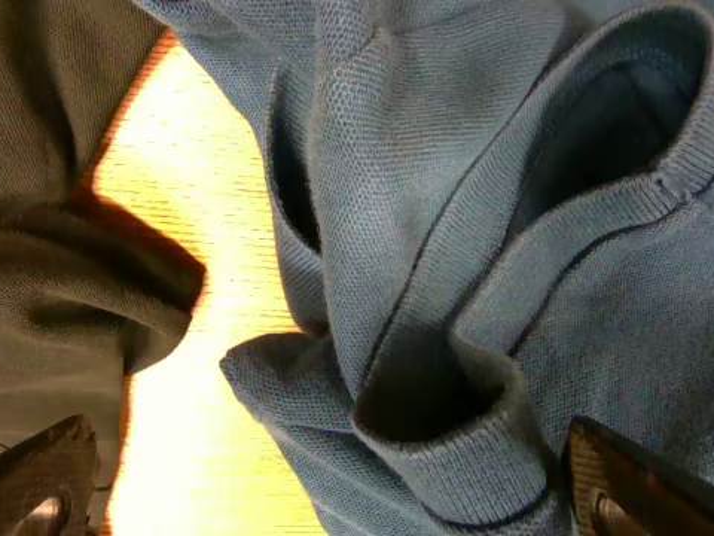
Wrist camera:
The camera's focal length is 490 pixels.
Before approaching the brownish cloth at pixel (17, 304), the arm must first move 4 inches to the left and 0 inches up.
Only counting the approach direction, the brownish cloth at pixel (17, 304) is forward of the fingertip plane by 2 inches.
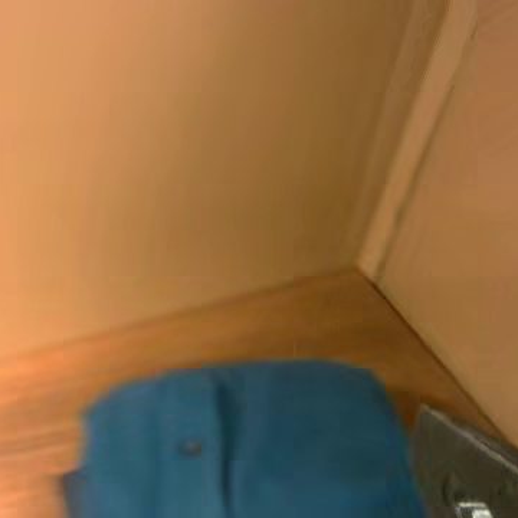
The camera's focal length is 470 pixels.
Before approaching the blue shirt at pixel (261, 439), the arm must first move 2 inches to the right and 11 inches down.
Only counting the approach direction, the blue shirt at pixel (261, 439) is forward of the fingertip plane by 10 inches.
